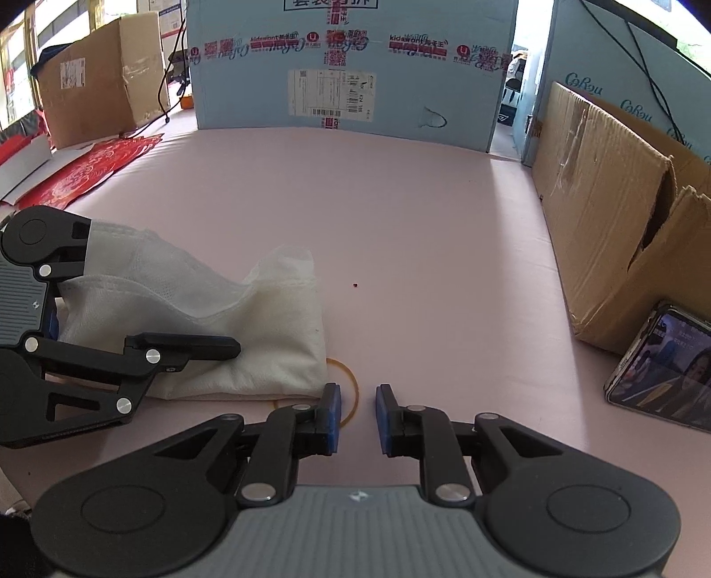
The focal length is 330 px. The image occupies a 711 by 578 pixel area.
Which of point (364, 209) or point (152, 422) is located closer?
point (152, 422)

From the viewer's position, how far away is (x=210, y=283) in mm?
149

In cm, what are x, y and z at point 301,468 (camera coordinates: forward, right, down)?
(14.0, -2.5, 7.0)

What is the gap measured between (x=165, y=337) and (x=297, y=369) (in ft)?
0.220

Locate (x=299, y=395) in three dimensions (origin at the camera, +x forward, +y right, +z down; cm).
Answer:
(16.2, -2.9, 4.0)

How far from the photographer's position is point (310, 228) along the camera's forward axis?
0.263 m

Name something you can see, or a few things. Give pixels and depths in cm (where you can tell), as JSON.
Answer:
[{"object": "yellow rubber band", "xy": [349, 391]}, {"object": "light blue carton", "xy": [351, 67], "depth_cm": 35.3}, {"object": "pink table", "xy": [422, 249], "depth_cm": 24.9}, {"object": "brown cardboard box", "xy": [613, 231], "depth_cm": 15.1}, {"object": "phone", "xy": [662, 369]}, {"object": "bag", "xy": [249, 338], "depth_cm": 16.7}]

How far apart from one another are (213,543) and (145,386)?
0.368ft

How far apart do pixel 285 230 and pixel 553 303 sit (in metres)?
0.217

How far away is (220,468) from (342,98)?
468 millimetres

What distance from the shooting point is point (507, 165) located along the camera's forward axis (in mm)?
389

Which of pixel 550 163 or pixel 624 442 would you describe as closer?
pixel 624 442

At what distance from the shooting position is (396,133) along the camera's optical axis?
0.414 meters

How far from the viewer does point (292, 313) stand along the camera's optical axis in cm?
16.6

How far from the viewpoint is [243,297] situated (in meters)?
0.159

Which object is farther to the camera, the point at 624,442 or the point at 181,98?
the point at 181,98

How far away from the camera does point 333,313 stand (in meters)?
0.204

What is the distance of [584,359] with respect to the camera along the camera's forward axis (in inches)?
7.26
